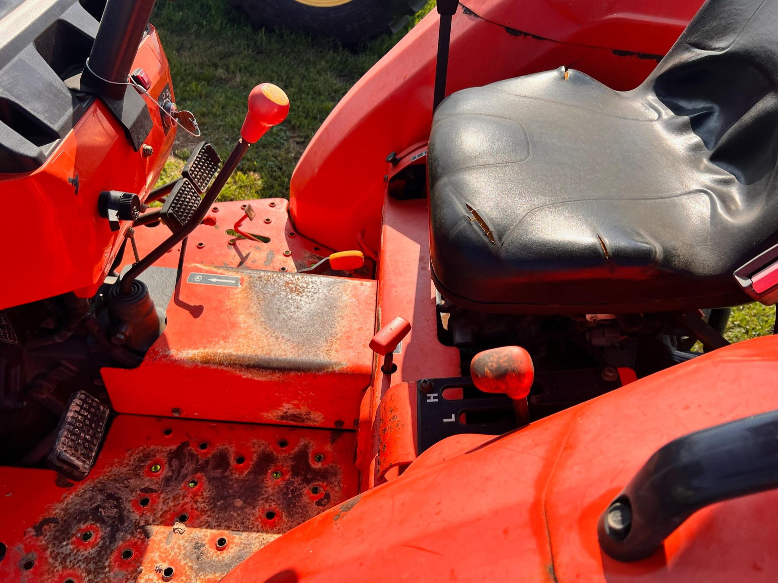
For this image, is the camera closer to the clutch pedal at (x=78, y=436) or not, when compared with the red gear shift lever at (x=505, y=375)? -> no
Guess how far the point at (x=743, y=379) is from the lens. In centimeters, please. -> 74.7 cm
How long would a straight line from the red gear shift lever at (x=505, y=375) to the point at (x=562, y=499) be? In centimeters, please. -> 12.8 cm
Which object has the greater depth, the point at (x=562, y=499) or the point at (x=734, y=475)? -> the point at (x=562, y=499)
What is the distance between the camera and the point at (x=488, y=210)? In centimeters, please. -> 97.4 cm
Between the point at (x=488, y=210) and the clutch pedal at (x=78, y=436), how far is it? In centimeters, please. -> 56.9 cm
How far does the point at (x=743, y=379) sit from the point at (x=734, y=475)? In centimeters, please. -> 16.2 cm
